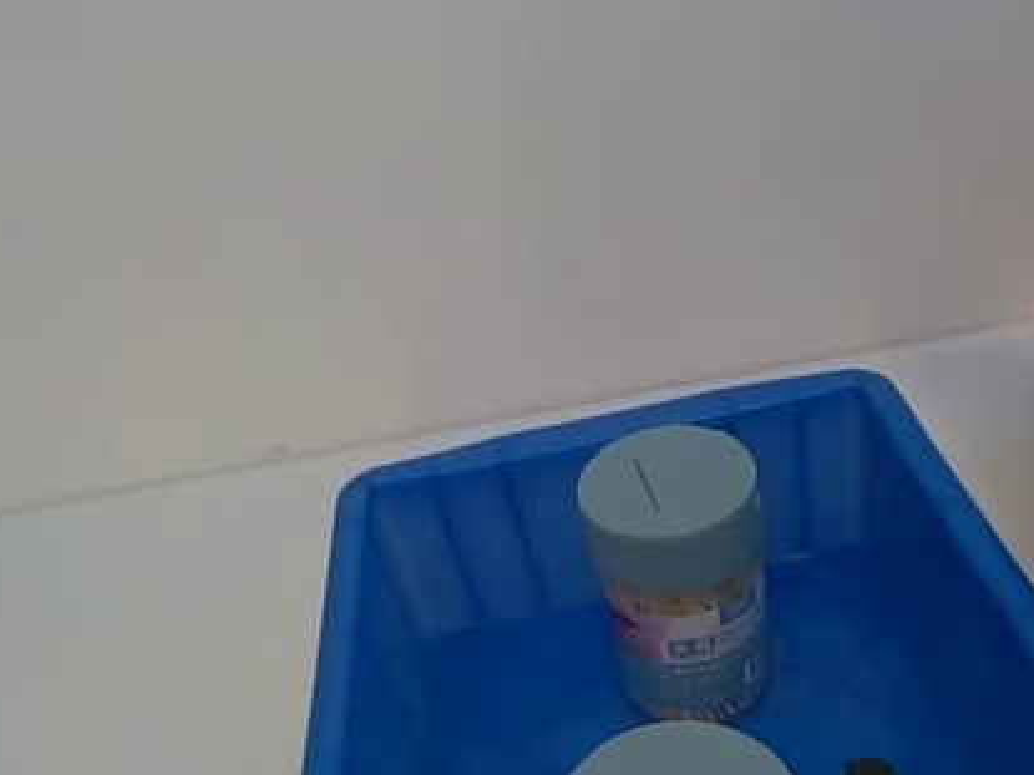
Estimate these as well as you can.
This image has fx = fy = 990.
The grey-blue lid at (668, 497) measures 5 centimetres across.
Of the blue box and the grey-blue lid at (668, 497), the one with the larger depth is the blue box.
